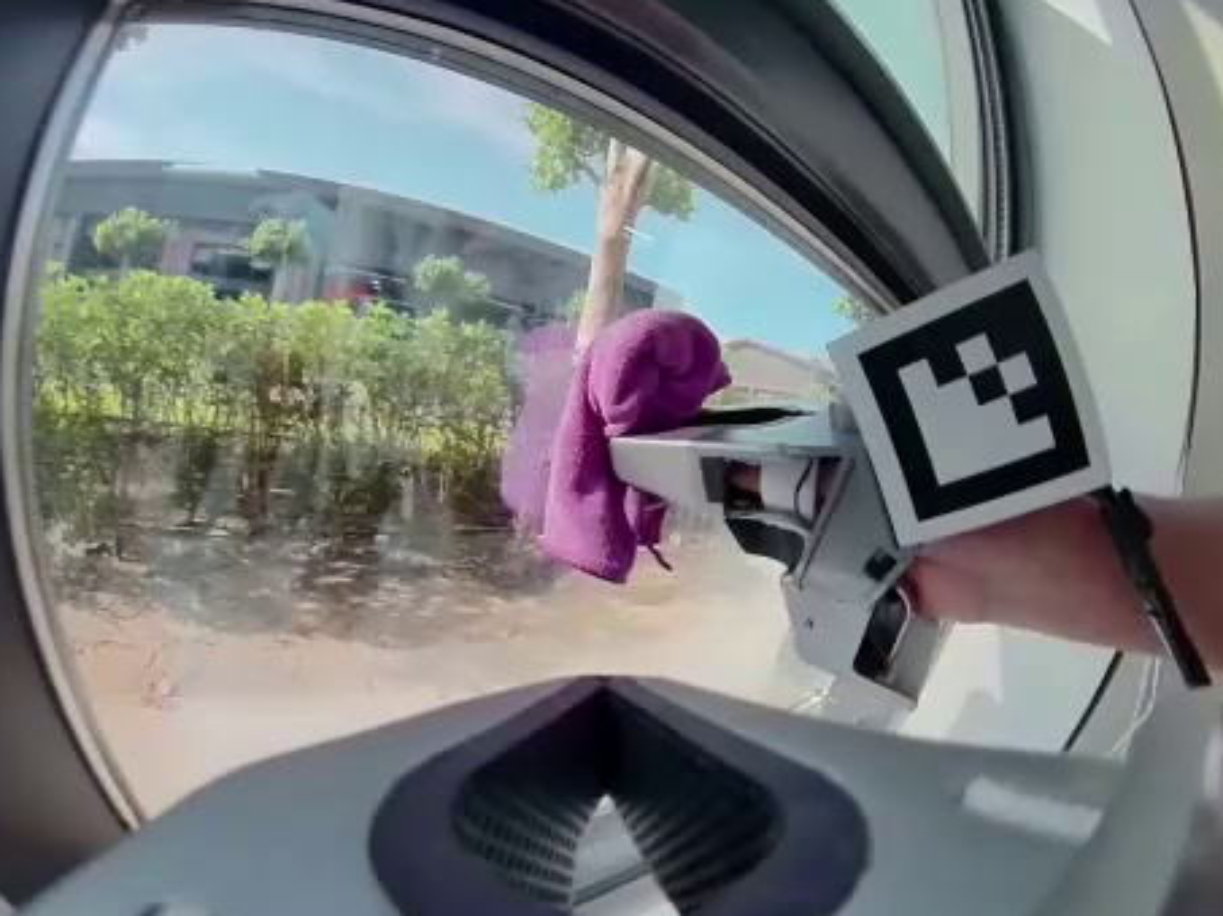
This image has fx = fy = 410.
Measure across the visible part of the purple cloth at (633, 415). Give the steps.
True size ≈ 14.5 cm
Edge pixels: (570, 562), (678, 312)
Size in pixels = √((678 - 570)² + (562 - 312)²) = 272 px
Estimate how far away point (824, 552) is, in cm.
13.2
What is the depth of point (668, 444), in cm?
18.5
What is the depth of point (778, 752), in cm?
6.3
